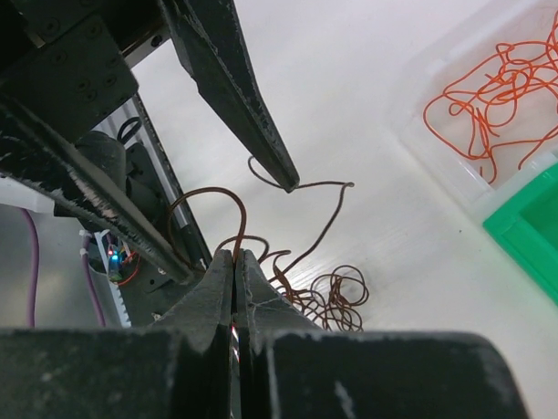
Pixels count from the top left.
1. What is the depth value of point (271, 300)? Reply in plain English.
Point (271, 300) has a depth from the camera of 9.4 centimetres.
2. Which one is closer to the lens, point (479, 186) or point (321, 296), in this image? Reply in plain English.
The nearer to the camera, of point (479, 186) and point (321, 296), is point (479, 186).
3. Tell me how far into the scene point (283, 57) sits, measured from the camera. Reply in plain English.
The camera sees point (283, 57) at a depth of 48.8 centimetres.
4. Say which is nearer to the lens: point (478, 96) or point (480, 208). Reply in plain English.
Checking point (478, 96) against point (480, 208), the one with less depth is point (480, 208).
